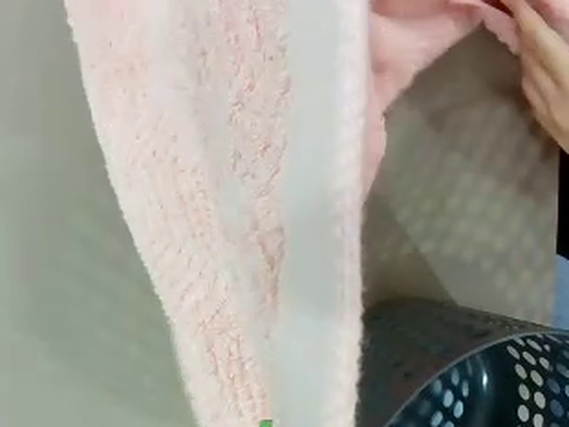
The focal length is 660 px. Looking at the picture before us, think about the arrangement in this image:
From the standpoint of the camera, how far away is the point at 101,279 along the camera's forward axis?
479 mm

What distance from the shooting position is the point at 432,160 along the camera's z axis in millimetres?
525

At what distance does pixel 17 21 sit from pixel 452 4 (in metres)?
0.32

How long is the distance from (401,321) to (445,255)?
88mm

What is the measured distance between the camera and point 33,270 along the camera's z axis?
0.47 m

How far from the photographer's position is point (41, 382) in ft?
1.56

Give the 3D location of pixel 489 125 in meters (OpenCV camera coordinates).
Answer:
(0.170, -0.076, 0.532)

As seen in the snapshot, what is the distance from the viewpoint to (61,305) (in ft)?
1.56

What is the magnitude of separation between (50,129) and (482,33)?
349 mm

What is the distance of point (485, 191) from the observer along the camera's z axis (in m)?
0.54

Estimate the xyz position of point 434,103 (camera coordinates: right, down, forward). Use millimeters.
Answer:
(120, -90, 520)

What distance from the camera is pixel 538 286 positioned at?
0.56 metres

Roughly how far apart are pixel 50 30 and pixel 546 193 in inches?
16.78

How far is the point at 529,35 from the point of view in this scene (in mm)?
420

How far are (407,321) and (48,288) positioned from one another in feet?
0.88

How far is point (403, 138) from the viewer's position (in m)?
0.52

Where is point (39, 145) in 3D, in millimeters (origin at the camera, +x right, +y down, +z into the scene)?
(-178, -52, 459)

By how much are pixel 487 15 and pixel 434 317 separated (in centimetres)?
23.4
